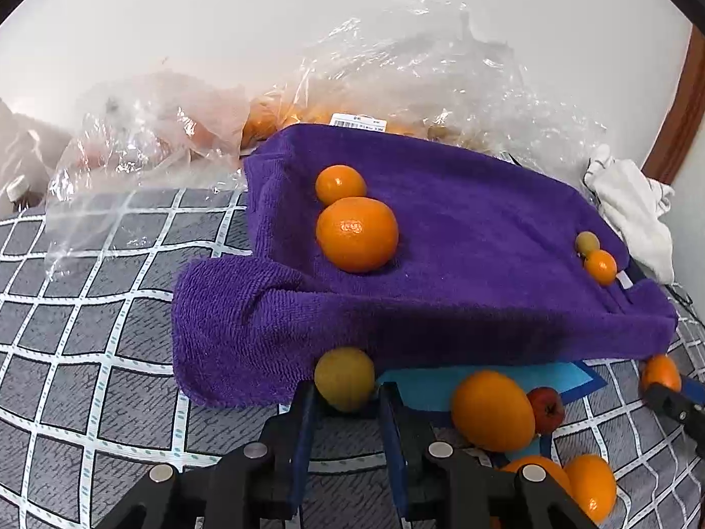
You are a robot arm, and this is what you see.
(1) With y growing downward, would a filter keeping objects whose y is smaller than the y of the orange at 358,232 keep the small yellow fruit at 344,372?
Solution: no
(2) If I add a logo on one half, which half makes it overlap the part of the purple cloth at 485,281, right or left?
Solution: right
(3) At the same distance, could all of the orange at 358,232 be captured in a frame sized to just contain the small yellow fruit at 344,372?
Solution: no
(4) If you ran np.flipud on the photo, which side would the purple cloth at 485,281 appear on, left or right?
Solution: right
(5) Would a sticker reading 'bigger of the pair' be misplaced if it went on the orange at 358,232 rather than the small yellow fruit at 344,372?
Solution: no
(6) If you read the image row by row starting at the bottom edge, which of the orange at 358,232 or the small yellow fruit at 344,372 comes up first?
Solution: the small yellow fruit
